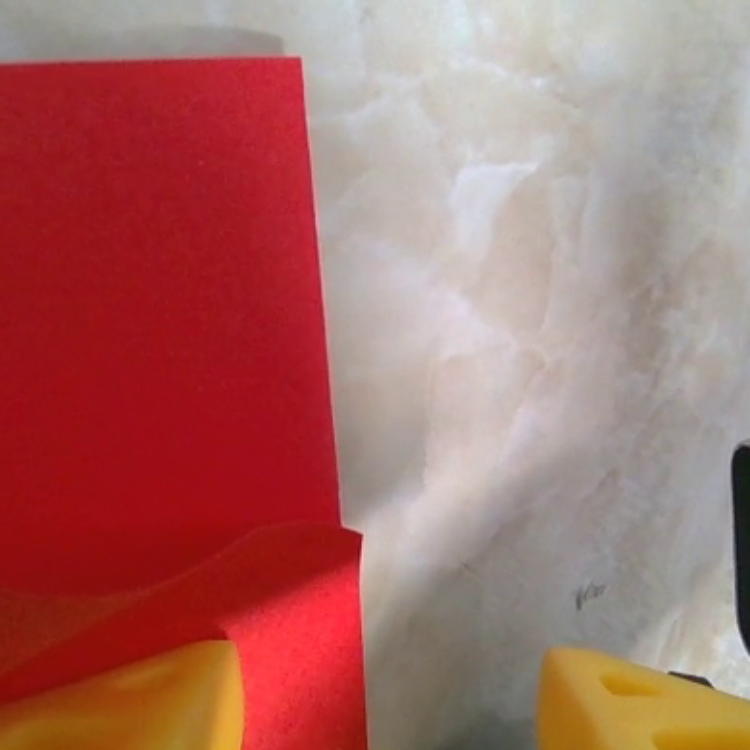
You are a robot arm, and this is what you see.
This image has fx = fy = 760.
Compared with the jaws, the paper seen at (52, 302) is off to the left.
